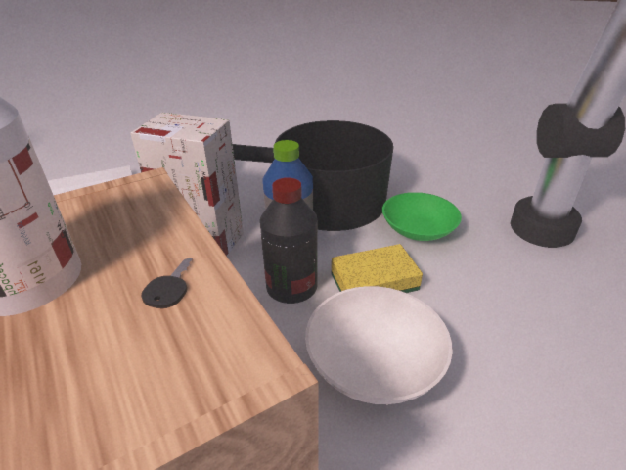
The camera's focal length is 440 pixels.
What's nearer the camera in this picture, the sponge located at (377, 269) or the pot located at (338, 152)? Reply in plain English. Comparing the sponge located at (377, 269) and the pot located at (338, 152), the smaller distance from the camera belongs to the sponge.
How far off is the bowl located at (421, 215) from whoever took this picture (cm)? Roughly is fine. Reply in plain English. The distance between the lens and the bowl located at (421, 215) is 64 cm.
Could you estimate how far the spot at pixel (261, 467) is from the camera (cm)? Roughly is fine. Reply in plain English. The spot at pixel (261, 467) appears at a camera distance of 24 cm.
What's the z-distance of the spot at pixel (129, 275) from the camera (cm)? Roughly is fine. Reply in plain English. Looking through the camera, the spot at pixel (129, 275) is about 29 cm away.
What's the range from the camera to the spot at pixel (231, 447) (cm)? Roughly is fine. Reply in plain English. The distance between the camera and the spot at pixel (231, 447) comes out to 21 cm.
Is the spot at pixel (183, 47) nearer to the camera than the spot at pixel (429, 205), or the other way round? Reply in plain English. Checking the spot at pixel (429, 205) against the spot at pixel (183, 47), the one with less depth is the spot at pixel (429, 205).
